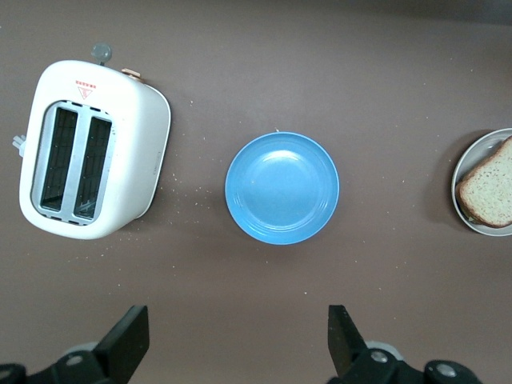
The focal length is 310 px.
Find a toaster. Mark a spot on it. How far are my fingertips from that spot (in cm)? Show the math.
Where the fingertips would meet: pixel (239, 312), depth ≈ 16.4 cm
Toaster: pixel (93, 144), depth ≈ 38.8 cm
Forward = object depth - fingertip depth = 38.8 - 16.4 = 22.4 cm
Right of the fingertips ≈ -19.8 cm
Down from the fingertips ≈ -12.7 cm
Straight-line distance = √(forward² + right² + down²) = √(22.4² + (-19.8)² + (-12.7)²) = 32.5 cm
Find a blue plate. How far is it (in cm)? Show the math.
Position in the image: (282, 180)
Edge pixels: (242, 228), (322, 148)
Apparent size = √((322 - 242)² + (228 - 148)²) = 113 px
Real size ≈ 19.7 cm
Distance from the camera = focal length × real size / apparent size = 310 × 19.7 / 113 = 54.0 cm
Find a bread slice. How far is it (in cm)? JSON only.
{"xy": [484, 191], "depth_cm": 54.9}
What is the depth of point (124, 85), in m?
0.372
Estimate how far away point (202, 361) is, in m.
0.614
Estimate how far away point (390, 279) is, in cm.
60.4
